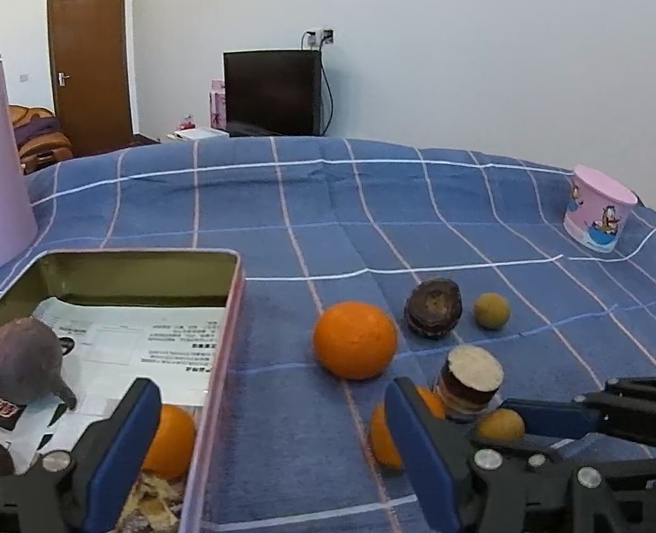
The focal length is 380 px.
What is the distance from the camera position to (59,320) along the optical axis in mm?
214

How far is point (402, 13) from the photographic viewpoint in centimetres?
123.4

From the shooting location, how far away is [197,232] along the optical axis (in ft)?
1.13

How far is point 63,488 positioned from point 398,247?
32.6cm

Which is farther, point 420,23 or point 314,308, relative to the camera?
point 420,23

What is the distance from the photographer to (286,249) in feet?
1.08

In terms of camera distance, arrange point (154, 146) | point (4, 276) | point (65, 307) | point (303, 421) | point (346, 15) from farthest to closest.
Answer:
point (346, 15) → point (154, 146) → point (4, 276) → point (65, 307) → point (303, 421)

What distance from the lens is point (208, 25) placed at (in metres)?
2.18

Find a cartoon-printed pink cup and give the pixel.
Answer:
(598,217)

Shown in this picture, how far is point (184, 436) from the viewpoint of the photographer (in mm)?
136

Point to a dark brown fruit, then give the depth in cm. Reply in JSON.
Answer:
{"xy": [433, 307], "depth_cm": 24.2}

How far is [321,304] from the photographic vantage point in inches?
10.40

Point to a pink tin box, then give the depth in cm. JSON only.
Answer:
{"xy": [213, 419], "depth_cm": 13.1}

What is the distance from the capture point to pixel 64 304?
22.8 cm

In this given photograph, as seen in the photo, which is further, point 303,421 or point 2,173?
point 2,173

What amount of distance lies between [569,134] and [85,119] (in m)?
4.22

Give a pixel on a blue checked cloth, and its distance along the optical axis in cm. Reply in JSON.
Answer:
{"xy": [344, 208], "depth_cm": 40.4}

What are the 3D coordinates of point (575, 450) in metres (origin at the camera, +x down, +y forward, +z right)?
(0.101, 0.167, 0.148)

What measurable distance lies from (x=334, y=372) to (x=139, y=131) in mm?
4446

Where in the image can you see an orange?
(381, 438)

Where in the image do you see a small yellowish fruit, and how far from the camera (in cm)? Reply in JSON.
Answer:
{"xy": [491, 310], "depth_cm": 25.1}

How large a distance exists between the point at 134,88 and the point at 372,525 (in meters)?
4.54

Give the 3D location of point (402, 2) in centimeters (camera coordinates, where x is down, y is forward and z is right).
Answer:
(-102.3, 120.8, 33.1)
